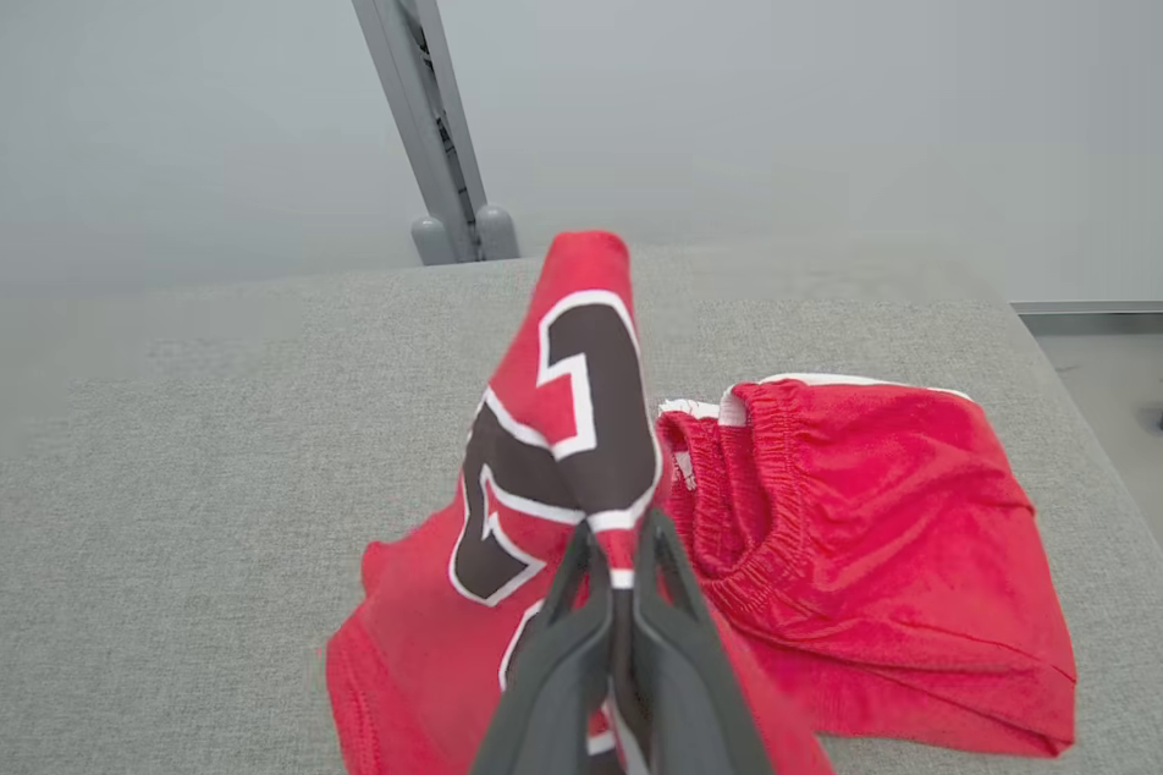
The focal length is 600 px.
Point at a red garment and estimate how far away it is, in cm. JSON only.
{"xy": [850, 507], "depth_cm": 24.3}
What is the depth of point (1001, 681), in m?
0.217
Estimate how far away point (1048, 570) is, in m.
0.241
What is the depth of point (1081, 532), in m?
0.270
